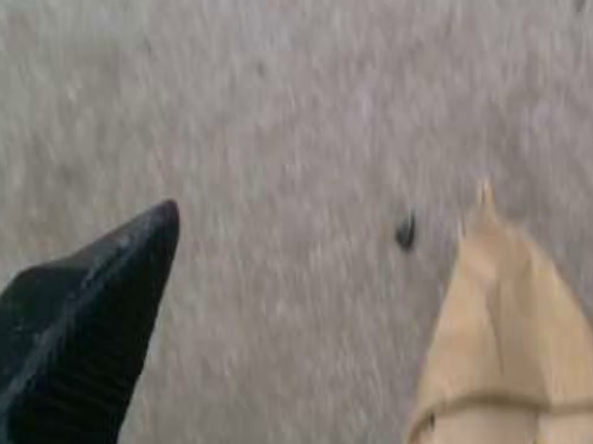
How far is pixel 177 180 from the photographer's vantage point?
259 millimetres

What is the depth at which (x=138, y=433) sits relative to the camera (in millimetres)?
232

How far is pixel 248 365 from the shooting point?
9.19 inches

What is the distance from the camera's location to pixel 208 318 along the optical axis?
0.241 meters

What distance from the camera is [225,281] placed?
9.62 inches

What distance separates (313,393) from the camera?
0.743 ft

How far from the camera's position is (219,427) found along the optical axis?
9.01 inches
